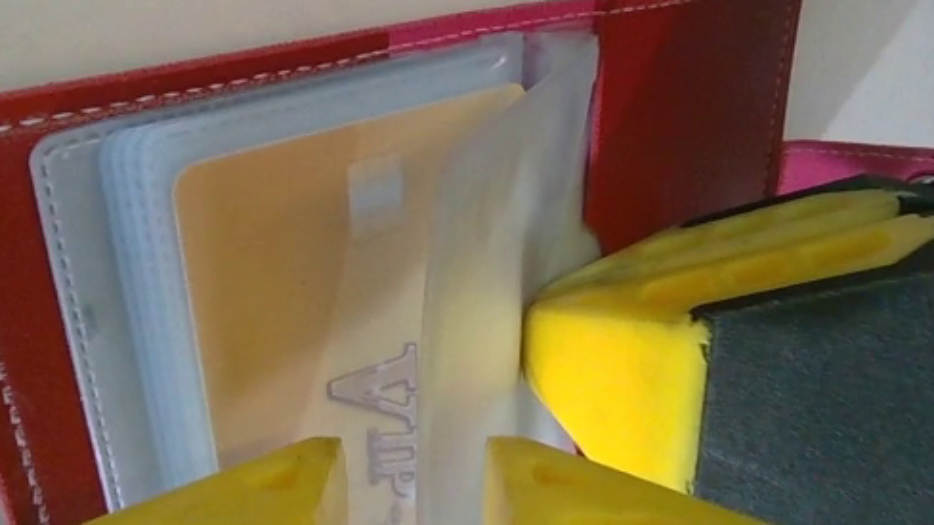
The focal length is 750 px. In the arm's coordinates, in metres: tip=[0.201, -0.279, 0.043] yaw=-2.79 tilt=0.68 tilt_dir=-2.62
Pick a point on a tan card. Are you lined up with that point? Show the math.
Tan card: at (300, 230)
Going straight down, the gripper lands at: (336, 409)
Error right in the picture ≈ -0.004 m
Error up in the picture ≈ 0.028 m
Picture right, in the arm's axes = (cos(yaw), sin(yaw)) = (cos(-2.79), sin(-2.79)) = (-0.939, -0.344)
Picture up, in the arm's axes = (-sin(yaw), cos(yaw)) = (0.344, -0.939)
Move = error right × picture right + error up × picture up = -0.004 × (-0.939, -0.344) + 0.028 × (0.344, -0.939) = (0.013, -0.025) m
Target = tip + move = (0.201, -0.279) + (0.013, -0.025) = (0.214, -0.304) m
Distance to move = √(0.013² + (-0.025)²) = 0.028 m
Lined up (within 0.02 m)? 0.028 ≥ 0.02, so no
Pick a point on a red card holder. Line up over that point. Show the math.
Red card holder: at (696, 58)
Going straight down, the gripper lands at: (336, 409)
Error right in the picture ≈ 0.087 m
Error up in the picture ≈ 0.039 m
Picture right, in the arm's axes = (cos(yaw), sin(yaw)) = (cos(-2.79), sin(-2.79)) = (-0.939, -0.344)
Picture up, in the arm's axes = (-sin(yaw), cos(yaw)) = (0.344, -0.939)
Move = error right × picture right + error up × picture up = 0.087 × (-0.939, -0.344) + 0.039 × (0.344, -0.939) = (-0.068, -0.067) m
Target = tip + move = (0.201, -0.279) + (-0.068, -0.067) = (0.133, -0.346) m
Distance to move = √((-0.068)² + (-0.067)²) = 0.095 m
Lined up to begin with (within 0.02 m)? 0.095 ≥ 0.02, so no
